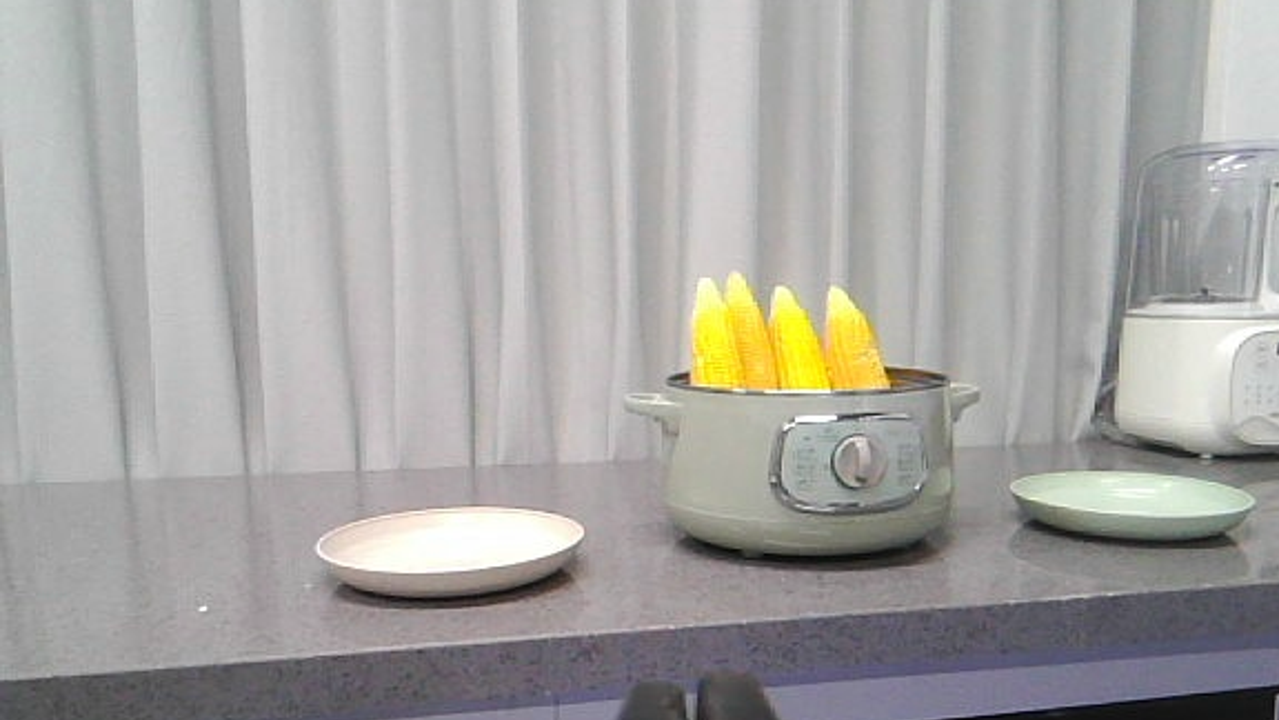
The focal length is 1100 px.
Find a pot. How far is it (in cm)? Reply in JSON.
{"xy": [782, 472], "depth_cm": 81.4}
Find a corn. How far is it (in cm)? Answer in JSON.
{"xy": [851, 345], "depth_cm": 96.8}
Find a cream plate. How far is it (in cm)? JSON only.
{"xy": [440, 550], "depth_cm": 87.3}
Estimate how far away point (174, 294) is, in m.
1.200
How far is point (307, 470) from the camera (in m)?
1.265
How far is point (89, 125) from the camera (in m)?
1.175
